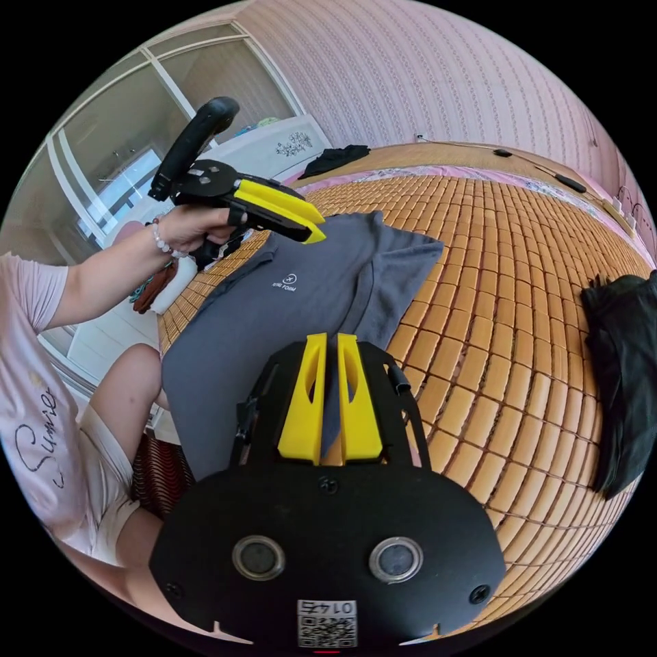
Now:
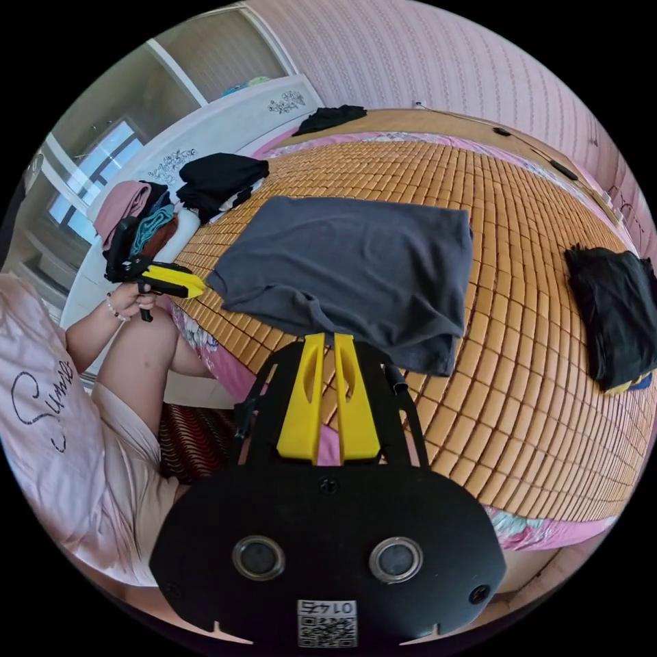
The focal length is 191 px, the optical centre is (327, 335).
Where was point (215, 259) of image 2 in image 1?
[195, 310]
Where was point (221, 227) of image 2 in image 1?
[209, 277]
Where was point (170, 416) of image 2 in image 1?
[146, 449]
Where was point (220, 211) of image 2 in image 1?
[213, 259]
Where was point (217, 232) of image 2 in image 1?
[205, 281]
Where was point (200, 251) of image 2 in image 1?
[189, 299]
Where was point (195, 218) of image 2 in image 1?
[193, 264]
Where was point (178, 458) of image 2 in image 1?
[145, 487]
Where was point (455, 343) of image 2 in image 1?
hidden
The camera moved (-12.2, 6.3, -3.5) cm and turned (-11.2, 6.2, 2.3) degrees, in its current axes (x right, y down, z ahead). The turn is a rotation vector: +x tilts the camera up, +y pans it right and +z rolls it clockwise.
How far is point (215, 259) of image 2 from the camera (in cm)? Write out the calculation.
Same point in image 1: (195, 310)
Lens distortion: too large to triangulate
Depth by eye: about 42.4 cm
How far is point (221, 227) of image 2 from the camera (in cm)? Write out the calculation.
Same point in image 1: (209, 277)
Lens distortion: too large to triangulate
Depth by eye: about 49.4 cm
